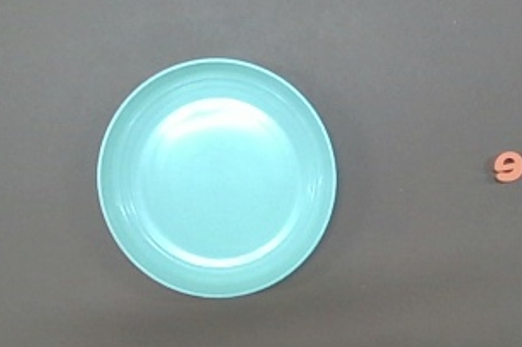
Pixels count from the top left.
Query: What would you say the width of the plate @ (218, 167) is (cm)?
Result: 19.7 cm
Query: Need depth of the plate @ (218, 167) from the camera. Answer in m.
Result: 0.562 m
